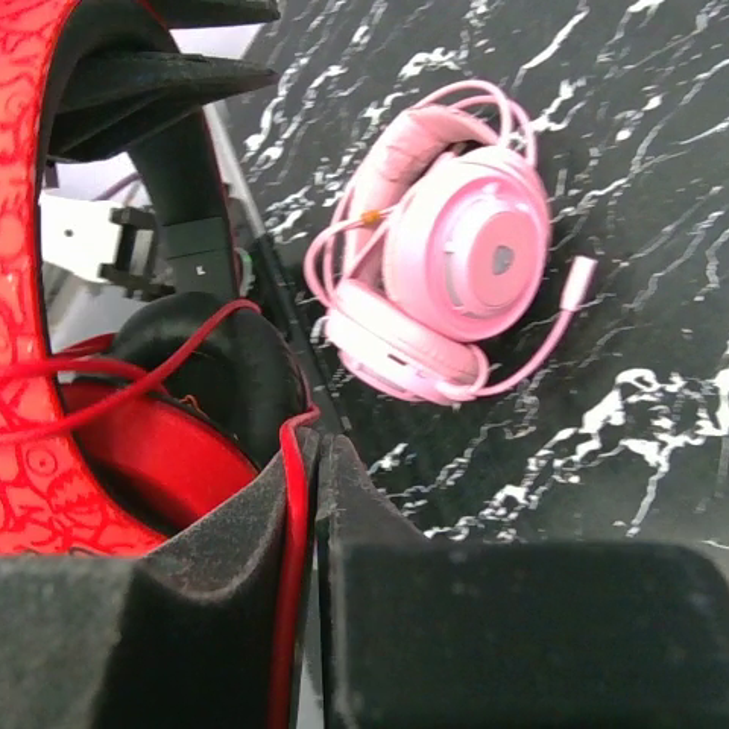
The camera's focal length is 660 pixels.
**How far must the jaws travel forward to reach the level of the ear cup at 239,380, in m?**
0.066

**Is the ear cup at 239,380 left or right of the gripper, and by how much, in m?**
0.031 left

